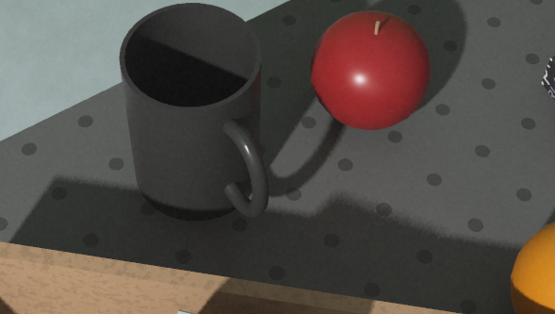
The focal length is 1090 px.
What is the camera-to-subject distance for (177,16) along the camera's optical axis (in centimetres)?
64.8

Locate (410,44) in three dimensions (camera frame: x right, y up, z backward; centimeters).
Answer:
(8.5, 7.2, -69.1)

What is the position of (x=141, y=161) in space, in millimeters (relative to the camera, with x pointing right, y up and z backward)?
(-83, -3, -663)

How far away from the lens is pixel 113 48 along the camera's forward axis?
70.52 inches

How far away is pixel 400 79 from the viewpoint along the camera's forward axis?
68.4 centimetres

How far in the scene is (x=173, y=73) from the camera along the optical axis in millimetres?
688

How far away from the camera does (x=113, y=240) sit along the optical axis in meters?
0.682

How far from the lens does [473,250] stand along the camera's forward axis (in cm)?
68.5

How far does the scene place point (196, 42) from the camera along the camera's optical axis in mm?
669

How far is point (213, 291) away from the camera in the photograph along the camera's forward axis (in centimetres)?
58.1

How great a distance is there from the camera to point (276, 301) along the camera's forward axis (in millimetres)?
578
